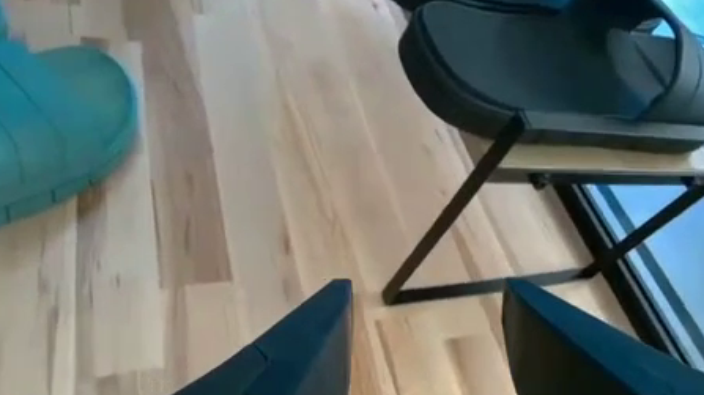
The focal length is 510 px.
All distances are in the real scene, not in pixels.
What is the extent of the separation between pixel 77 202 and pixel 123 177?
0.03m

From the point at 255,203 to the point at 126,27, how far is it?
0.20 metres

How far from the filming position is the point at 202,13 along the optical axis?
482 millimetres

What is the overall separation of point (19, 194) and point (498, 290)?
323mm

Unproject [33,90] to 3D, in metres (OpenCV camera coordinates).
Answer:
(-0.188, -0.063, 0.314)

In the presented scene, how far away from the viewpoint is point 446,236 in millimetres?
408

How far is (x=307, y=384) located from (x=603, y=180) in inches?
11.00

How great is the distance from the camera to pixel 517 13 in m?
0.31

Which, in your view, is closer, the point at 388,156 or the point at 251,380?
the point at 251,380

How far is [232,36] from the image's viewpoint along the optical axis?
18.66 inches

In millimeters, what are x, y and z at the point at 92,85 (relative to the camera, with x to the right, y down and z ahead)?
(-178, -76, 361)

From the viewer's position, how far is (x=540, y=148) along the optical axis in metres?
0.26

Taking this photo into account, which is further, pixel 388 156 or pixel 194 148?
pixel 388 156

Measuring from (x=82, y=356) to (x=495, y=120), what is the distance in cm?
24.8

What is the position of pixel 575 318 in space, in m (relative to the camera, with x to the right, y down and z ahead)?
(0.037, 0.020, 0.080)

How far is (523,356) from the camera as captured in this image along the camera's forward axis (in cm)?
8.9

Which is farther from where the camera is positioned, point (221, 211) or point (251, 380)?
point (221, 211)

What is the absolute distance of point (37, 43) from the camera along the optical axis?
1.305ft

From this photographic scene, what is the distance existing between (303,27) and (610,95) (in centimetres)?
32.7

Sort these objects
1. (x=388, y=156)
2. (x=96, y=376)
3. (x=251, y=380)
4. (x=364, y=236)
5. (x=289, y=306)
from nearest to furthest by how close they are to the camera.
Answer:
1. (x=251, y=380)
2. (x=96, y=376)
3. (x=289, y=306)
4. (x=364, y=236)
5. (x=388, y=156)

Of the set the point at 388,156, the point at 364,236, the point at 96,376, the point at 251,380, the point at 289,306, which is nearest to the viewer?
the point at 251,380

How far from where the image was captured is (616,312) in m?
0.41

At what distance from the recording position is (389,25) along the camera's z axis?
57.0 centimetres
